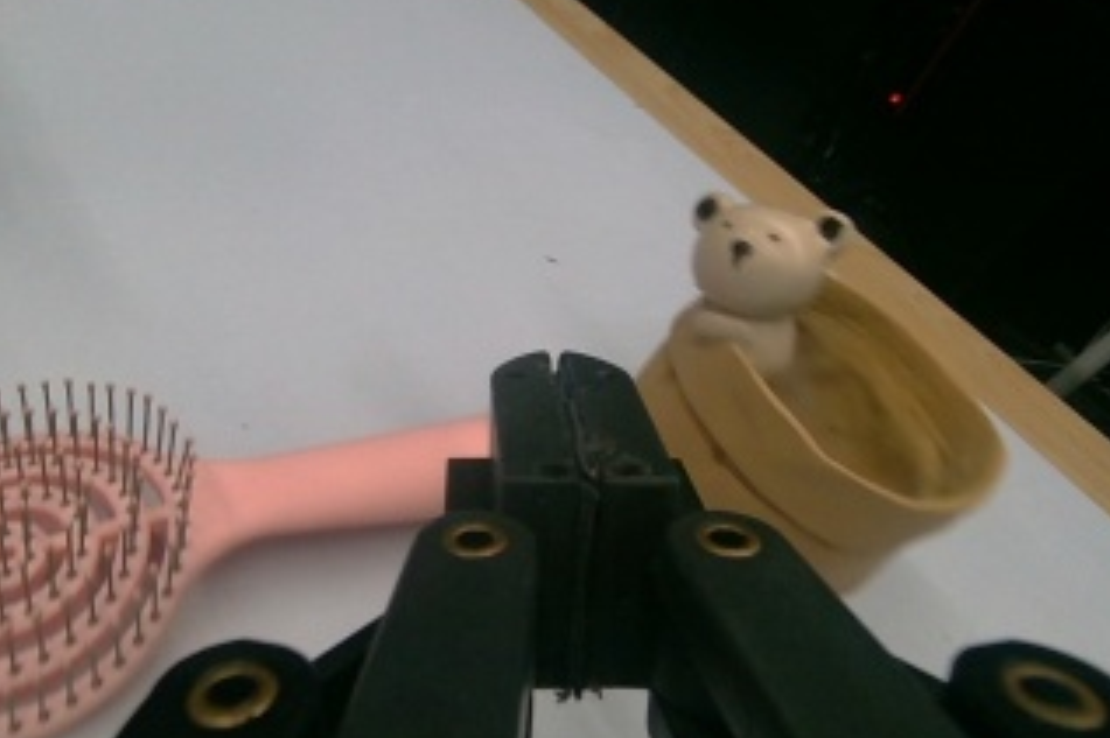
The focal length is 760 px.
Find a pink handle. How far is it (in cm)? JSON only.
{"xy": [362, 480], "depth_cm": 18.1}
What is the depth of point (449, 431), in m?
0.198
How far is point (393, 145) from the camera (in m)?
0.328
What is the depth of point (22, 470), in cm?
17.0
